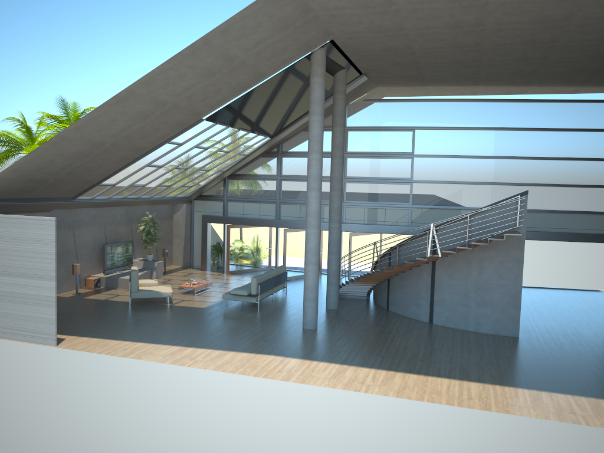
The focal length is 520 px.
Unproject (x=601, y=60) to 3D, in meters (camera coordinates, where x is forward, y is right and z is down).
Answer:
(13.81, 7.92, -4.38)

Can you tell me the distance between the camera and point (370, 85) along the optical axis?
17795 millimetres

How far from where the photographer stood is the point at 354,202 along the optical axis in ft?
62.4

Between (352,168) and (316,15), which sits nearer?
(316,15)

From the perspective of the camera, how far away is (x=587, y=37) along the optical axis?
11.8 m

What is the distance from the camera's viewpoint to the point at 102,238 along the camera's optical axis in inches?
714

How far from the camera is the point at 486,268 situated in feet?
43.0

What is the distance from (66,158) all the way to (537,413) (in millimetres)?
11018

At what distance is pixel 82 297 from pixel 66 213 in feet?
8.92

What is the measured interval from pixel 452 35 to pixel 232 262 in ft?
40.2

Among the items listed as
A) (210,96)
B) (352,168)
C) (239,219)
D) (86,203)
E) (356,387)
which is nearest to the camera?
(356,387)

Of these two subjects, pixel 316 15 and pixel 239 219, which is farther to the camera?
pixel 239 219

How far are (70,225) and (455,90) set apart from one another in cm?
1380

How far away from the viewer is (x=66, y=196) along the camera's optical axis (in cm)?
1470

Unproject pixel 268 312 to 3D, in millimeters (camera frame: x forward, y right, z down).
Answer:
(14757, -940, 2421)

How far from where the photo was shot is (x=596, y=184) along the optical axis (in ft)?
57.6

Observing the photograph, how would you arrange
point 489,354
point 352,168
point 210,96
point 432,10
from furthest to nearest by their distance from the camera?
point 352,168
point 210,96
point 489,354
point 432,10

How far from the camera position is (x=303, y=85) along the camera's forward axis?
48.0 feet

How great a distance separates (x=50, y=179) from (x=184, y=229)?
943cm

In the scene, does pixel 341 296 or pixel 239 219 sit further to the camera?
pixel 239 219

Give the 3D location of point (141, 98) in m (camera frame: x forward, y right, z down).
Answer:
(10.96, -3.36, -2.68)

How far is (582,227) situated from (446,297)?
7227 millimetres

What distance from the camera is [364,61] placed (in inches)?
577
